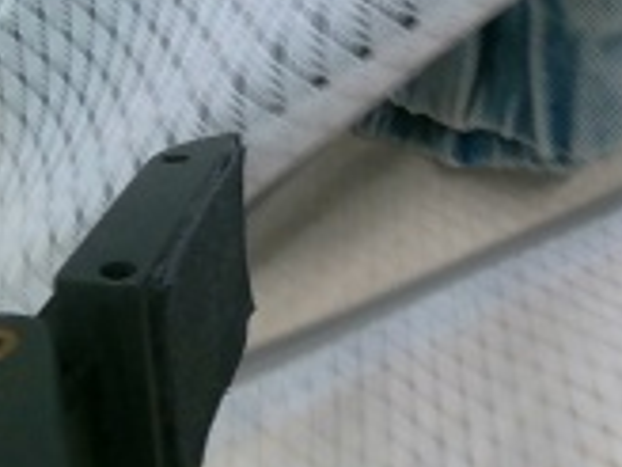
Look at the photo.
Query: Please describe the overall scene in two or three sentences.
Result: A dark gripper finger with small round holes appears in the left part of a slightly blurred close-up view. Pale surfaces with a crisscross mesh pattern extend across the upper left and lower right, with a smooth beige band between them. A piece of blue denim fabric is partly visible at the upper right.
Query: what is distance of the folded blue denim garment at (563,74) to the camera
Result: 187 mm
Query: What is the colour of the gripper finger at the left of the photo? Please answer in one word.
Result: Black
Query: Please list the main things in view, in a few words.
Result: Gripper finger, denim fabric, pale mesh-patterned surfaces, beige band
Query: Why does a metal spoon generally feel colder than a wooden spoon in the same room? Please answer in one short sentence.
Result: Metal conducts heat away from the hand faster than wood does.
